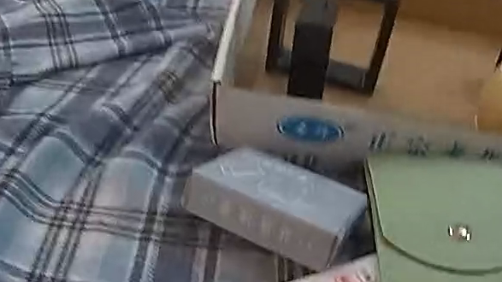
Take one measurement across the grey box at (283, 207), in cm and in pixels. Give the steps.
Actual size ~ 6.7 cm
Endpoints: (195, 167), (348, 237)
Apparent size = sqrt((348 - 195)**2 + (237 - 167)**2) = 168 px
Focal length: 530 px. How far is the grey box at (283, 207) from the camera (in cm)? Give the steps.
Depth = focal length * actual size / apparent size = 530 * 6.7 / 168 = 21.1 cm
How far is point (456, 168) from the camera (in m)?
0.241
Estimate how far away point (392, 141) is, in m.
0.251
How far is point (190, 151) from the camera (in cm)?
25.9
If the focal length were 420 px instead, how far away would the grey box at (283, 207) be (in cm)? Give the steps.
Depth = focal length * actual size / apparent size = 420 * 6.7 / 168 = 16.8 cm
